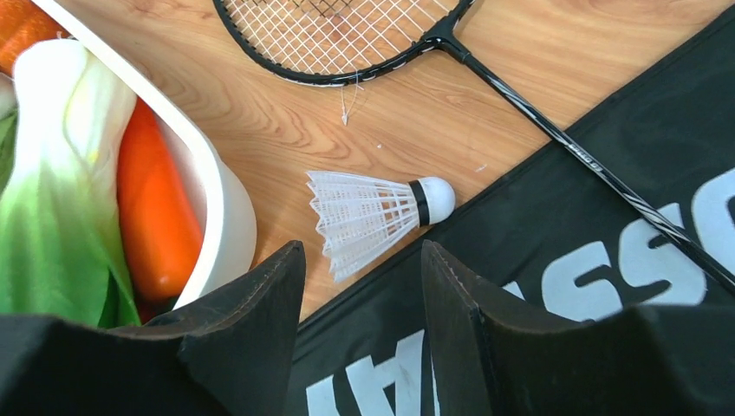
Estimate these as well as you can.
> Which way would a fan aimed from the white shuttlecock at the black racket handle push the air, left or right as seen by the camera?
right
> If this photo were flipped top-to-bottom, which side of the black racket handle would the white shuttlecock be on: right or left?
left
